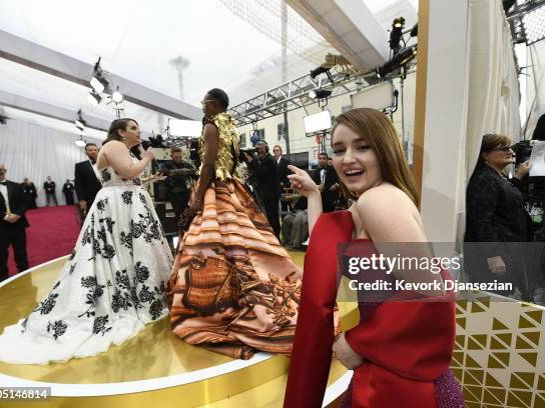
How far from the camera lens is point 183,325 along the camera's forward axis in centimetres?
191

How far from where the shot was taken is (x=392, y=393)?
0.63 metres

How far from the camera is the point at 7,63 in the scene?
25.2 feet

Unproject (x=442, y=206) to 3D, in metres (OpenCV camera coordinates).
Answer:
(1.04, 0.02, 1.63)

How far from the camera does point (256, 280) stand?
1941mm

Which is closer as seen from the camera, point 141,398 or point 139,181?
point 141,398

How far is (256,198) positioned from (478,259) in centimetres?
229

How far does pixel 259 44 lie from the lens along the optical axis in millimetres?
5371

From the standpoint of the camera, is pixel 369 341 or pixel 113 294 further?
pixel 113 294

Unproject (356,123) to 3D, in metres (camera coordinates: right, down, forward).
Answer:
(0.24, -0.23, 0.75)

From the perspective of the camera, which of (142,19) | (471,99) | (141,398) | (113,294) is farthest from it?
(142,19)

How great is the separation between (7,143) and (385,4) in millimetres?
19579

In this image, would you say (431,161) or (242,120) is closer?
(431,161)

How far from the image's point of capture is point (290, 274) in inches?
83.3

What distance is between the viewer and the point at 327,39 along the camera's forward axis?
185 inches

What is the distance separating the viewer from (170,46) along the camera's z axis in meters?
5.88

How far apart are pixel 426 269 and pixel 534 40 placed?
6856mm

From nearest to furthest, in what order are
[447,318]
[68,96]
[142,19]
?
[447,318]
[142,19]
[68,96]

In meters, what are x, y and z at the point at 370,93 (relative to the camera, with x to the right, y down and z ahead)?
(1.35, -1.52, 3.69)

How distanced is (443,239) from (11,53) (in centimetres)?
899

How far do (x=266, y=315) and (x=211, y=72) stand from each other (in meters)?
6.85

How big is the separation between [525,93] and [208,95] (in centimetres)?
653

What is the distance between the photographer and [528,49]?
4956mm
